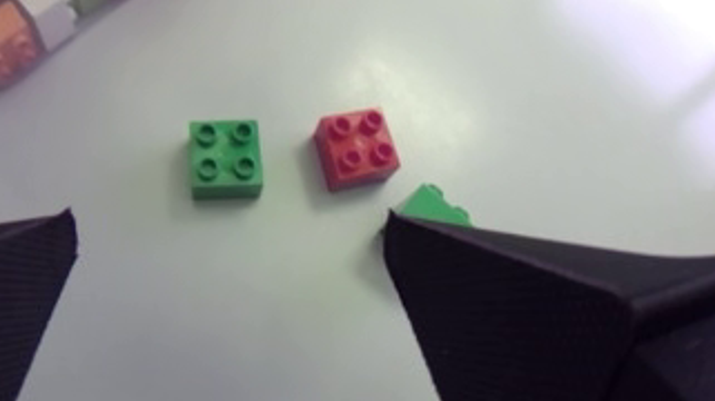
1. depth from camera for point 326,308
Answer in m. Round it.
The camera is 0.23 m from point 326,308.
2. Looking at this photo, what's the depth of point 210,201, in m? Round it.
Depth: 0.23 m.
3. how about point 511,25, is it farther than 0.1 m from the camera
Yes.
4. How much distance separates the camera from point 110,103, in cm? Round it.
It's about 23 cm away.
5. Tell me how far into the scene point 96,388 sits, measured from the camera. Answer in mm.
Maybe 189 mm.
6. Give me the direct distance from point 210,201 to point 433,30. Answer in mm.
I'd say 166 mm.
